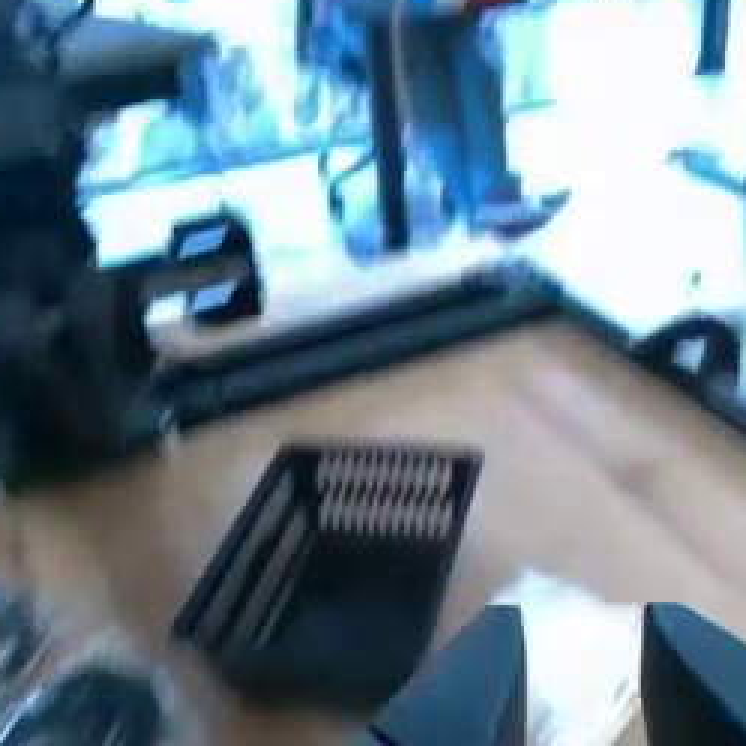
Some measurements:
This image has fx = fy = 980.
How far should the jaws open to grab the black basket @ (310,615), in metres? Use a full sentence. Width-wise, the black basket @ (310,615) comes in at 0.112 meters.
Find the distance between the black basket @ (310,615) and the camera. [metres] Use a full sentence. From where the picture was taken, the black basket @ (310,615) is about 0.495 meters away.
